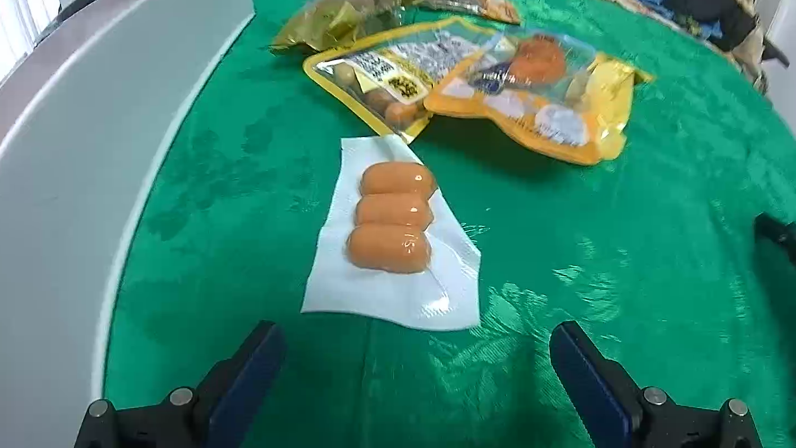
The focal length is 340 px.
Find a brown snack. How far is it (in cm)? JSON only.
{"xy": [394, 249], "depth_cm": 13.2}
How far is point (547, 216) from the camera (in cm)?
16.1
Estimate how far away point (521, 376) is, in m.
0.118
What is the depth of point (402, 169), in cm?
14.9
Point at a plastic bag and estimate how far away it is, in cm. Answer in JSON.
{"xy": [563, 98], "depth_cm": 17.7}
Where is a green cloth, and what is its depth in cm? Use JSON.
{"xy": [394, 446], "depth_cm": 10.2}
